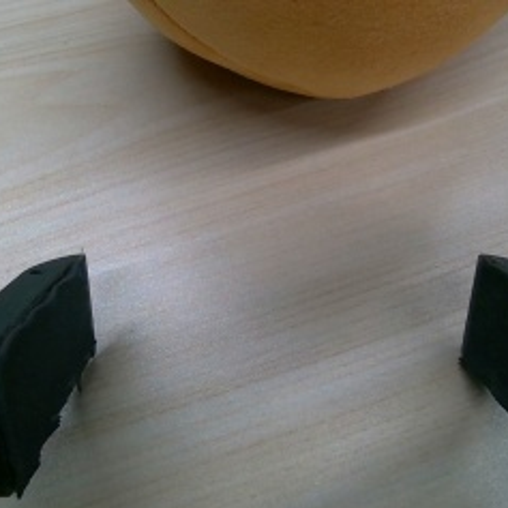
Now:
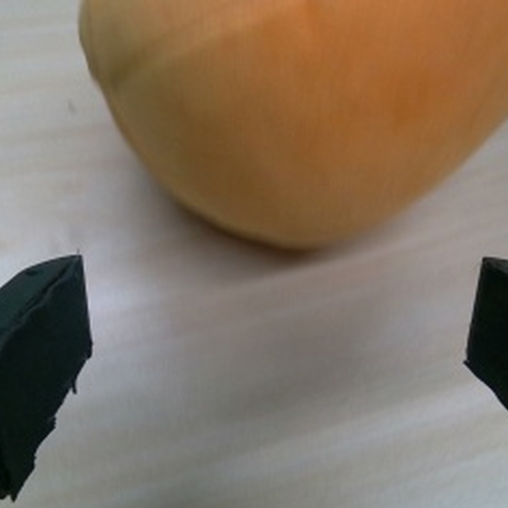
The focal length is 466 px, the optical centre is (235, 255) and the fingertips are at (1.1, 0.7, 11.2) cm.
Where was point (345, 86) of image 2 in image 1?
out of view
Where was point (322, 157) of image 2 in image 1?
out of view
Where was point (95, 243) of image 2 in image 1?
[89, 136]
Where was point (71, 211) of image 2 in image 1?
[59, 103]
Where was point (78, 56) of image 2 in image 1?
out of view
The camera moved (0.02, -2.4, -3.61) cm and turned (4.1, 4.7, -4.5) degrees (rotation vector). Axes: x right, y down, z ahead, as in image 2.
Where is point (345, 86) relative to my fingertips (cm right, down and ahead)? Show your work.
In image 1: out of view, so can't triangulate
Depth ~ 10.7 cm
Right of the camera = (x - centre x) * depth / focal length = (345 - 235) * 10.7 / 466 = 2.5 cm
Down from the camera = (y - centre y) * depth / focal length = (86 - 255) * 10.7 / 466 = -3.9 cm
Offset = (right, down, depth) - fingertips = (2.5, -3.9, 10.7) - (1.1, 0.7, 11.2) = (1.4, -4.6, -0.5) cm
Would the fingertips close on that exact spot? no
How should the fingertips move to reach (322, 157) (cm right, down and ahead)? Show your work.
In image 1: out of view, so can't triangulate
Depth ~ 11.8 cm
Right of the camera = (x - centre x) * depth / focal length = (322 - 235) * 11.8 / 466 = 2.2 cm
Down from the camera = (y - centre y) * depth / focal length = (157 - 255) * 11.8 / 466 = -2.5 cm
Offset = (right, down, depth) - fingertips = (2.2, -2.5, 11.8) - (1.1, 0.7, 11.2) = (1.1, -3.2, 0.6) cm
Would the fingertips close on that exact spot? no
